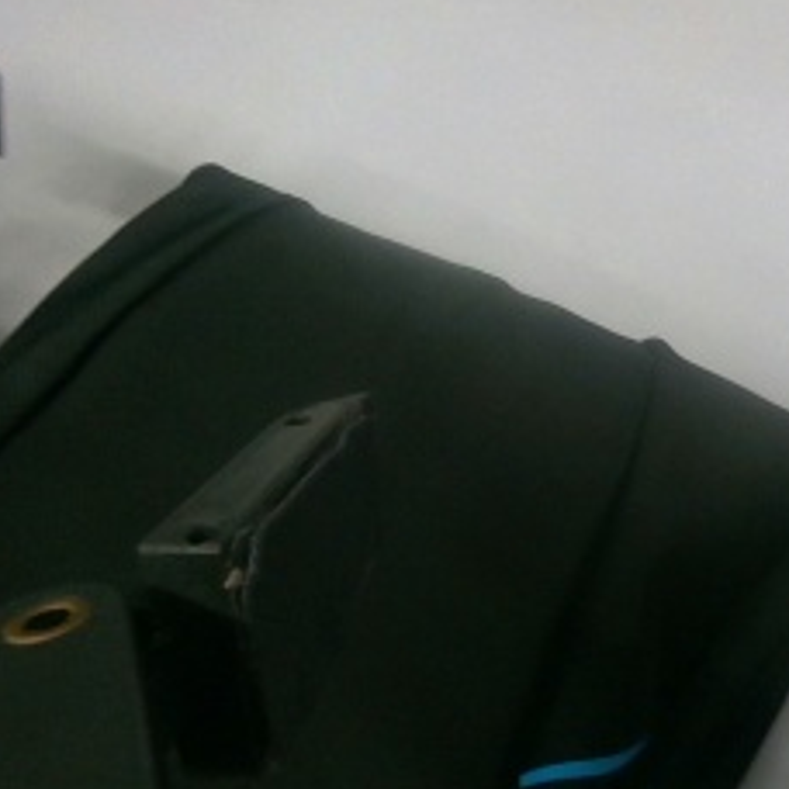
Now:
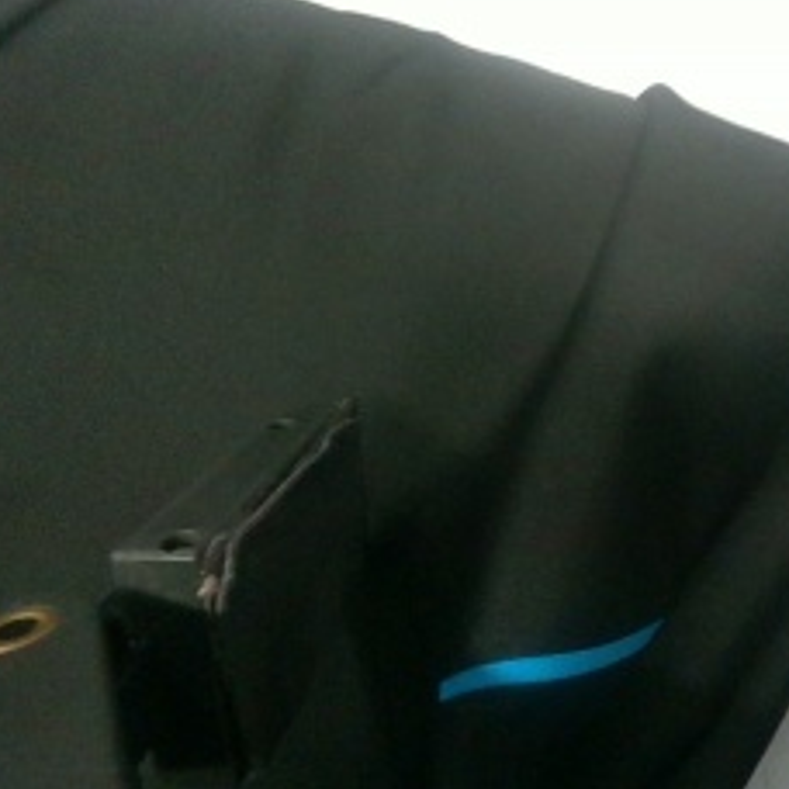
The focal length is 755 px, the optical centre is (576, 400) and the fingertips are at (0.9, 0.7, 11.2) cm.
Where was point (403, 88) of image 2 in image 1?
[481, 323]
